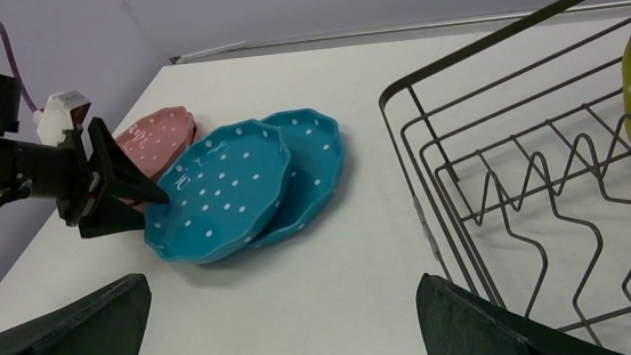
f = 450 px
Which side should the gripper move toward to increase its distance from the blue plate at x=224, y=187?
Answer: Right
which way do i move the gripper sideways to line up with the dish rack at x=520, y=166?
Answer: Right
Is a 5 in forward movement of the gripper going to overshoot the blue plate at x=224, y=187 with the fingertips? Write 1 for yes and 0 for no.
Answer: 0
